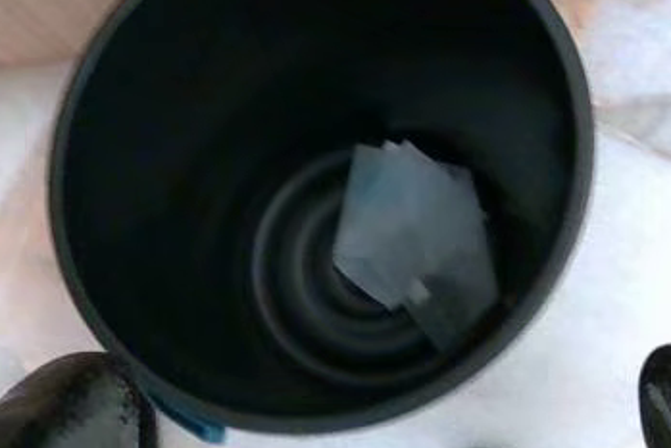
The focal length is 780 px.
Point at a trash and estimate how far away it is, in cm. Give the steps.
Location: (406, 237)
Endpoints: (371, 298), (466, 169)
Size in the image = sqrt((466 - 371)^2 + (298 - 169)^2) = 160 px
Real size ≈ 12.8 cm
Depth = focal length * real size / size in the image = 780 * 12.8 / 160 = 62.4 cm
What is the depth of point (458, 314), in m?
0.635
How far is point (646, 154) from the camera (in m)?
0.606
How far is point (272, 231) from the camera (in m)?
0.666
